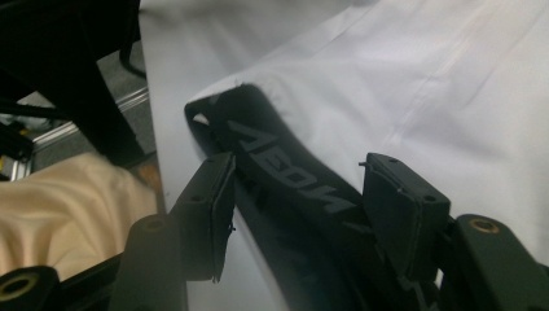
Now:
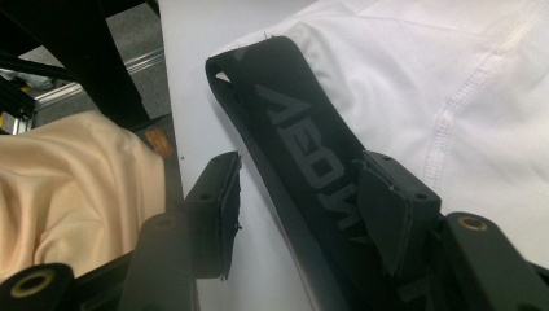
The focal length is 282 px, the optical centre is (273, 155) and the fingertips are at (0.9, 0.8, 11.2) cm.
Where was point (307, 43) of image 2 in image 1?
[271, 88]
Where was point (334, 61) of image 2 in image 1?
[295, 101]
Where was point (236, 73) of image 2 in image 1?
[211, 113]
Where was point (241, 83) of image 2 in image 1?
[216, 122]
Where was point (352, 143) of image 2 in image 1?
[318, 163]
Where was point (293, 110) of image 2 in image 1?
[262, 141]
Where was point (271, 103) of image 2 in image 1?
[242, 135]
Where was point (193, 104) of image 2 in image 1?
[175, 145]
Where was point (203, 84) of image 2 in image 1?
[183, 127]
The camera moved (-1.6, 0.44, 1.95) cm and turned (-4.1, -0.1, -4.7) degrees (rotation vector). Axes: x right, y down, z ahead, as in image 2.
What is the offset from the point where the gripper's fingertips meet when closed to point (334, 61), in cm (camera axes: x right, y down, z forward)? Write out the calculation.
Match in image 1: (295, 101)
Lens distortion: small
With the camera's turn undone = (295, 101) rotated by (4.1, 0.1, 4.7) degrees = (301, 82)
Disparity in x = 301 - 334 = -33 px
Pixels from centre = 301 - 273 = 28 px
Depth = (focal length * move right - pixels from centre * move ahead) / disparity = (282 * (-1.6) - 28 * 1.95) / (-33) = (-451.2 - 54.6) / (-33) = -505.8 / (-33) = 15.3 cm
Right of the camera = (x - centre x) * depth / focal length = (334 - 273) * 15.3 / 282 = 3.3 cm
Down from the camera = (y - centre y) * depth / focal length = (61 - 155) * 15.3 / 282 = -5.1 cm
From the fingertips = (right, down, depth) - fingertips = (3.3, -5.1, 15.3) - (0.9, 0.8, 11.2) = (2.4, -5.9, 4.1) cm
Is that point where the fingertips would close? no
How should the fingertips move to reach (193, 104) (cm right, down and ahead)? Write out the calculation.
Match in image 1: (175, 145)
Lens distortion: small
With the camera's turn undone = (175, 145) rotated by (4.1, 0.1, 4.7) degrees = (177, 117)
Disparity in x = 177 - 193 = -16 px
Pixels from centre = 177 - 273 = -96 px
Depth = (focal length * move right - pixels from centre * move ahead) / disparity = (282 * (-1.6) - (-96) * 1.95) / (-16) = (-451.2 - (-187.2)) / (-16) = -264 / (-16) = 16.5 cm
Right of the camera = (x - centre x) * depth / focal length = (193 - 273) * 16.5 / 282 = -4.7 cm
Down from the camera = (y - centre y) * depth / focal length = (104 - 155) * 16.5 / 282 = -3.0 cm
From the fingertips = (right, down, depth) - fingertips = (-4.7, -3.0, 16.5) - (0.9, 0.8, 11.2) = (-5.6, -3.8, 5.3) cm
Is that point where the fingertips would close? no
